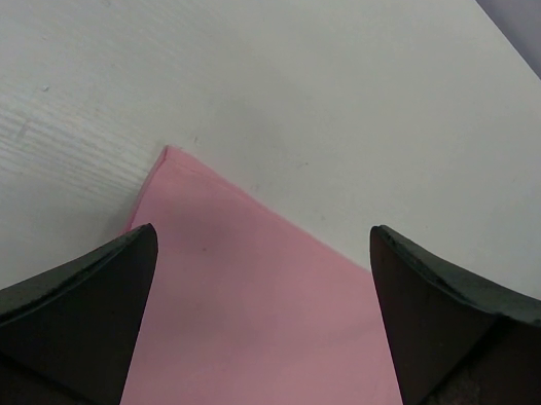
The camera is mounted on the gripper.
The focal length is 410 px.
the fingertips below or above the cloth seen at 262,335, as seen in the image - above
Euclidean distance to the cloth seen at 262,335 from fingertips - 0.123 meters
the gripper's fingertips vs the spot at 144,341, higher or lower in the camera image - higher
